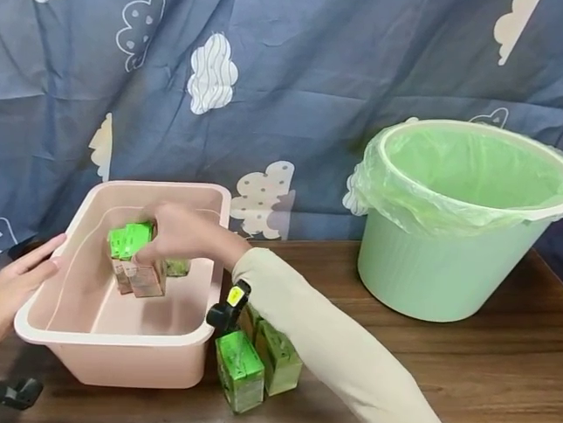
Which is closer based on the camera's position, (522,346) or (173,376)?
(173,376)

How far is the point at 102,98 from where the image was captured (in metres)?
0.547

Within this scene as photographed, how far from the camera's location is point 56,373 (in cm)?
56.9

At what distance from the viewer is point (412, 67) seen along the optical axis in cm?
62.1

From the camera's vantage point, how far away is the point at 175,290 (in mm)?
707

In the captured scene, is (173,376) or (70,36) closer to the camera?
(70,36)

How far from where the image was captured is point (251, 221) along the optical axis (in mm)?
802

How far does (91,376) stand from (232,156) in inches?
16.47

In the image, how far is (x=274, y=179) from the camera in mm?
737

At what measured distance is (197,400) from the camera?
565 millimetres

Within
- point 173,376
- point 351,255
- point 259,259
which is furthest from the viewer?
point 351,255

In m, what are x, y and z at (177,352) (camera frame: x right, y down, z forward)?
(-0.137, 0.204, 0.542)

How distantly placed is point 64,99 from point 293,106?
32.7cm

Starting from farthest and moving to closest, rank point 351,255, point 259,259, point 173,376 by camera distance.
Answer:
point 351,255 > point 173,376 > point 259,259

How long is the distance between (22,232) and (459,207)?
0.666m

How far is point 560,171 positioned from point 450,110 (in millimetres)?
192

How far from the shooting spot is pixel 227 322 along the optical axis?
0.444 meters

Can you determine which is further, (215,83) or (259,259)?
(215,83)

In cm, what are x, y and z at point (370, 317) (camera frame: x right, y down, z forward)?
(14.4, 19.3, 70.2)

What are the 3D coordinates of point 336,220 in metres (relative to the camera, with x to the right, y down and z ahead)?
(0.106, 0.018, 0.822)

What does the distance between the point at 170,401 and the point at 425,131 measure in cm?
59.6

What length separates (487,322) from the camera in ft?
2.362

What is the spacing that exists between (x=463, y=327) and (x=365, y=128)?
1.281ft
